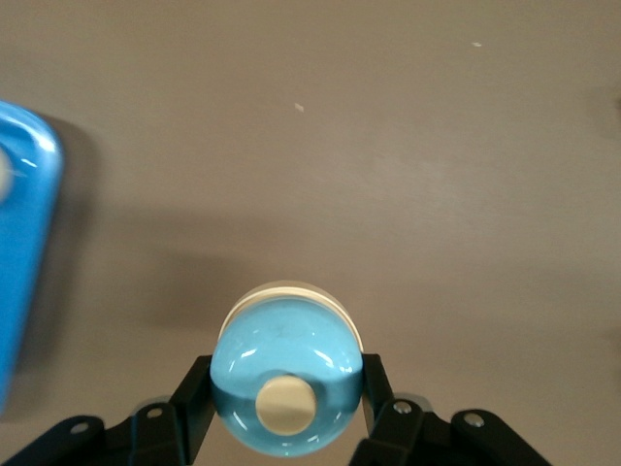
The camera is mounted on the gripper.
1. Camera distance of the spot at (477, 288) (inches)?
around 13.7 in
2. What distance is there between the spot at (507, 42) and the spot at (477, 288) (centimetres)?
around 22.3 cm
